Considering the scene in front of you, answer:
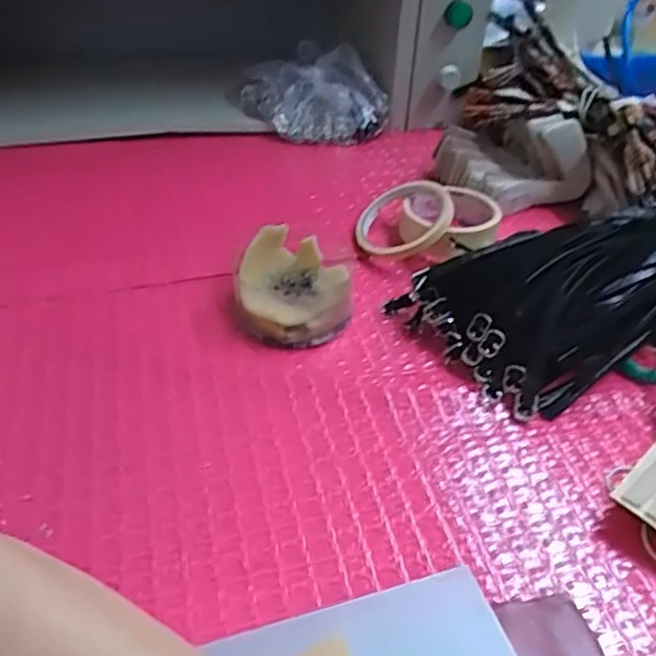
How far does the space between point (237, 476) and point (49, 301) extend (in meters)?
0.235

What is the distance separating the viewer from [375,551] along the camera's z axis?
1.254 ft

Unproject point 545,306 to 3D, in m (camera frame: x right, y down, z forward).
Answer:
(0.155, -0.015, 0.473)

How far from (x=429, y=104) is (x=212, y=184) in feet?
0.957

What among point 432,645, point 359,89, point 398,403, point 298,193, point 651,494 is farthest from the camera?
point 298,193

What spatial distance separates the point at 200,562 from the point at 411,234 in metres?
0.358

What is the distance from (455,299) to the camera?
0.499 meters

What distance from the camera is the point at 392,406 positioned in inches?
18.25

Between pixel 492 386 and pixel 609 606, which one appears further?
pixel 492 386

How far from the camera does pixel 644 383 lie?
0.489 metres

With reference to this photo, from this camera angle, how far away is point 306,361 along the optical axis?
0.496 m

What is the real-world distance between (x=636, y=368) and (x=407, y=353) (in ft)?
0.559

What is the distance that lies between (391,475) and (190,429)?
0.142 metres

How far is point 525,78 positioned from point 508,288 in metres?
0.353

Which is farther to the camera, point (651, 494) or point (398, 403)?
point (398, 403)

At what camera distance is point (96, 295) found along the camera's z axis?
1.764 ft

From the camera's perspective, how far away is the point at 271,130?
783 millimetres

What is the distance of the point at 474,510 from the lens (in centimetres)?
40.3

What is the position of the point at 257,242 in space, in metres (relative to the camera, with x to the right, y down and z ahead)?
(-0.058, -0.070, 0.539)

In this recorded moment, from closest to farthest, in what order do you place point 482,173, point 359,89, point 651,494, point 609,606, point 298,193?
point 609,606 → point 651,494 → point 482,173 → point 359,89 → point 298,193

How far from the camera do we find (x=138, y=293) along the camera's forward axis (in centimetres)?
54.9

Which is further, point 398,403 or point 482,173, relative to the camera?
point 482,173

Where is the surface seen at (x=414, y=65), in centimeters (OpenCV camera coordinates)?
(10.2, -31.0, 78.0)
